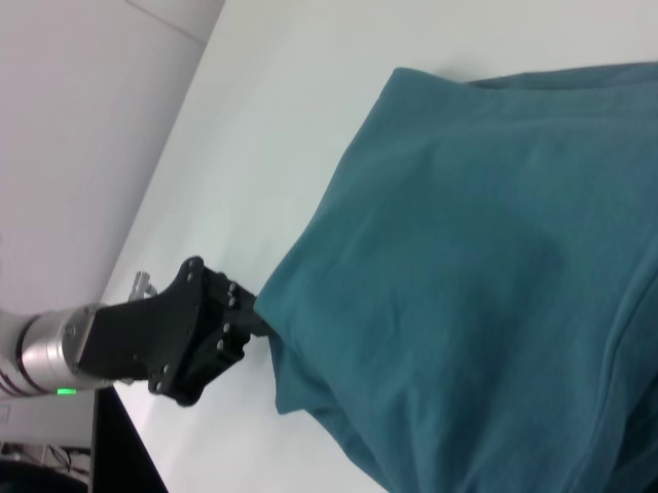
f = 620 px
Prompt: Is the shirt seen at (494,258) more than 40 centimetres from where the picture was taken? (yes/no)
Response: No

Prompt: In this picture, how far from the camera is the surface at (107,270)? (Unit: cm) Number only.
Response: 81.2

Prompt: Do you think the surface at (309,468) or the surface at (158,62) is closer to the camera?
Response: surface at (309,468)

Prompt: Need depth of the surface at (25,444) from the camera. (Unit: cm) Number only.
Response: 169.0

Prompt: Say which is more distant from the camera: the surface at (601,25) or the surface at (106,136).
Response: surface at (106,136)

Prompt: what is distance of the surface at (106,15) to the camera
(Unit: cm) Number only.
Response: 74.1

